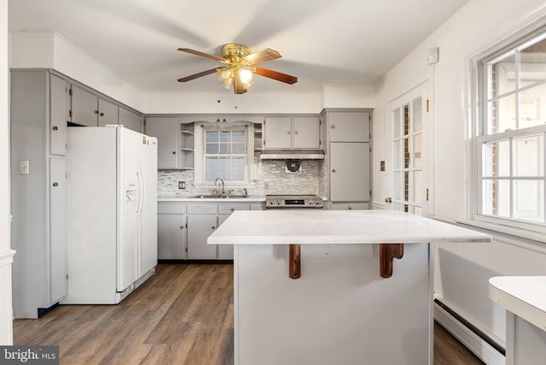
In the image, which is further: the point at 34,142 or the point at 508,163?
the point at 34,142

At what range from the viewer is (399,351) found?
163 cm

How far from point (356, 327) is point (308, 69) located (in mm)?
2799

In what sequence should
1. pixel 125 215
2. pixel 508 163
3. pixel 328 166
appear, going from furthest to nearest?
pixel 328 166
pixel 125 215
pixel 508 163

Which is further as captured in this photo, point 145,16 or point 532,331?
point 145,16

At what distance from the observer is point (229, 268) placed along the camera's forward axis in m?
3.89

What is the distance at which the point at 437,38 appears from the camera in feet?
8.13

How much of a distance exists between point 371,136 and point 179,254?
10.5ft

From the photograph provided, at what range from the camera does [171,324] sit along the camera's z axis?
2.43 m

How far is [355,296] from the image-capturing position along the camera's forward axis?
163 cm

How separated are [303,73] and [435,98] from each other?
62.3 inches

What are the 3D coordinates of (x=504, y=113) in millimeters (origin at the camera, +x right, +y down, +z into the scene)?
(1520, -453, 1882)

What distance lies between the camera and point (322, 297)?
1.62 m

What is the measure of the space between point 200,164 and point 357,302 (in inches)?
144

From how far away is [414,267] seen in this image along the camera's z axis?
5.39 ft

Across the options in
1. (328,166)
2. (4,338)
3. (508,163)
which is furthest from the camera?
(328,166)

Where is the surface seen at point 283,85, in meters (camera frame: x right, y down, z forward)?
(0.15, -1.35, 3.99)

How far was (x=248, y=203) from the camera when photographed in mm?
4105

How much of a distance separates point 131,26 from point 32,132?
49.2 inches

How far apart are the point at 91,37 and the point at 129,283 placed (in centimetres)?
237

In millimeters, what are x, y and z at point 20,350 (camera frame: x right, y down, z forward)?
(-1589, 1059, 1808)

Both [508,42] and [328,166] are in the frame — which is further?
[328,166]

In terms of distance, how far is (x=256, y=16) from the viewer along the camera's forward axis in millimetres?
2260
